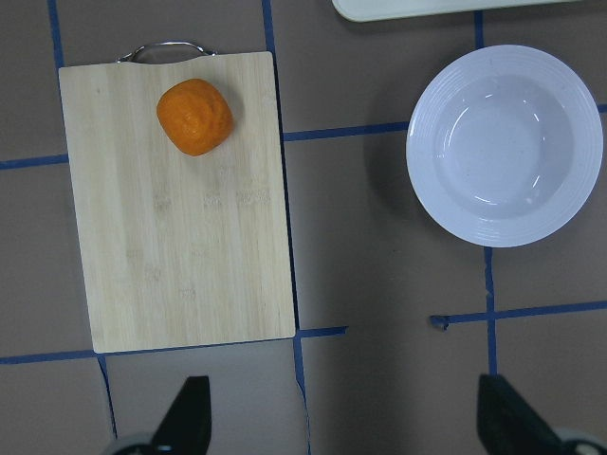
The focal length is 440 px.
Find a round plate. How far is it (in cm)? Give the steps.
Location: (505, 137)
Edge pixels: (505, 45), (505, 245)
Span in the image = 245 - 45 = 200 px
True span ≈ 22.0 cm
Depth = focal length * true span / span in the image = 440 * 22.0 / 200 = 48.4 cm
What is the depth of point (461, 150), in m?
0.512
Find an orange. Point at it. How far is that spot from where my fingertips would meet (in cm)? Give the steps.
Where the fingertips would meet: pixel (340, 386), depth ≈ 16.0 cm
Orange: pixel (193, 111), depth ≈ 42.6 cm
Ahead = object depth - fingertip depth = 42.6 - 16.0 = 26.6 cm
Right of the fingertips ≈ -12.2 cm
Down from the fingertips ≈ -17.2 cm
Distance = sqrt(ahead^2 + right^2 + down^2) = sqrt(26.6^2 + (-12.2)^2 + (-17.2)^2) = 33.9 cm
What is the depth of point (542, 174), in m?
0.513
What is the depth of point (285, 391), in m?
0.545
